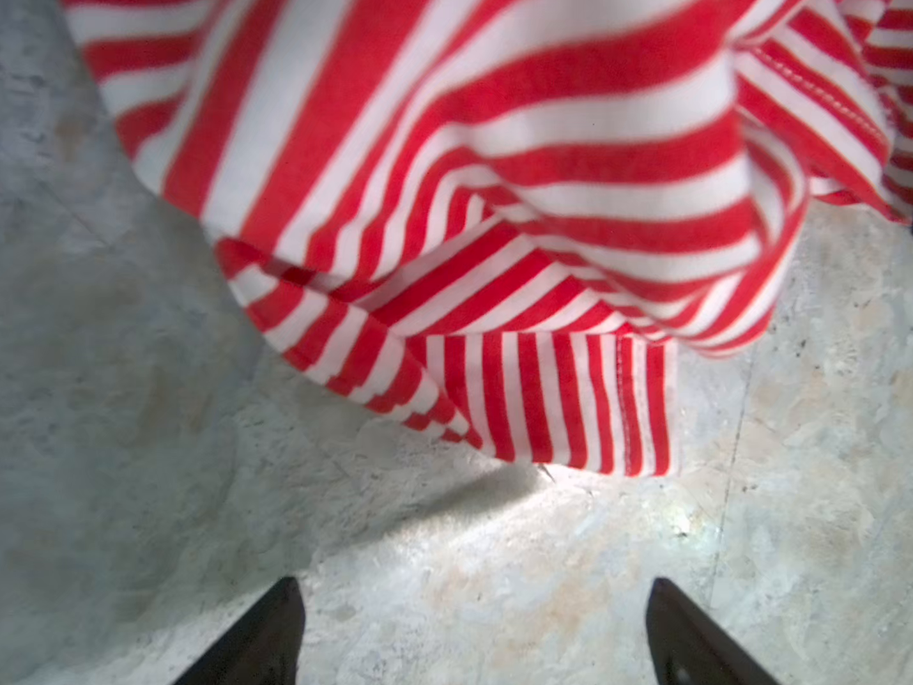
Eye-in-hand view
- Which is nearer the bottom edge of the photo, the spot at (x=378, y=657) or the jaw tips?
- the spot at (x=378, y=657)
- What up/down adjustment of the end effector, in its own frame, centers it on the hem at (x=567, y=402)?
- 2.6 centimetres up
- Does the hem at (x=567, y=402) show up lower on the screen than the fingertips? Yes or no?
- no
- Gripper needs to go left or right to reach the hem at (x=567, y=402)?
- right
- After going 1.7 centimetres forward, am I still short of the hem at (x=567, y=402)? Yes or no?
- yes
